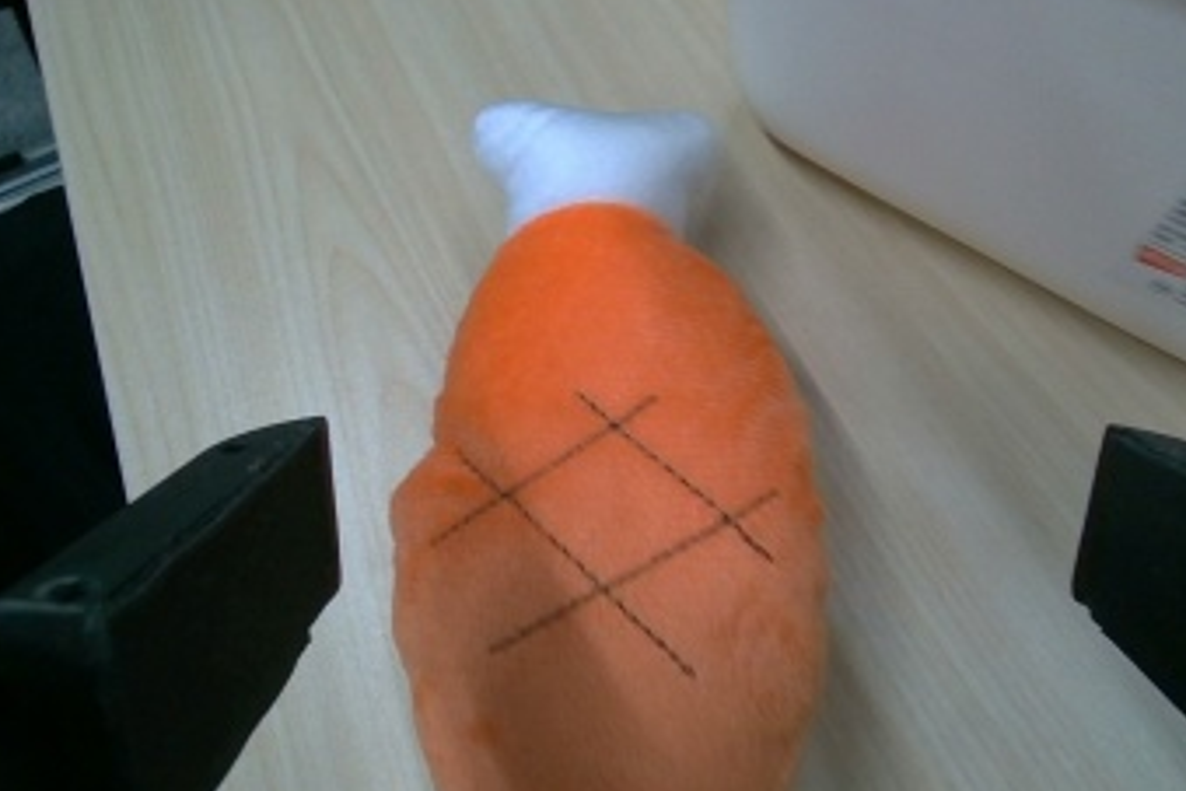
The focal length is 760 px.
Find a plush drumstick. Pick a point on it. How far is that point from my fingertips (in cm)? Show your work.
Where the fingertips would meet: pixel (688, 429), depth ≈ 11.2 cm
Plush drumstick: pixel (613, 491), depth ≈ 11.8 cm
Forward = object depth − fingertip depth = 11.8 − 11.2 = 0.6 cm
Right of the fingertips ≈ -1.1 cm
Down from the fingertips ≈ 1.0 cm
Distance = √(forward² + right² + down²) = √(0.6² + (-1.1)² + 1.0²) = 1.6 cm
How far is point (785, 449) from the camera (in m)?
0.13
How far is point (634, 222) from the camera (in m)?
0.14
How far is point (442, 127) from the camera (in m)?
0.22
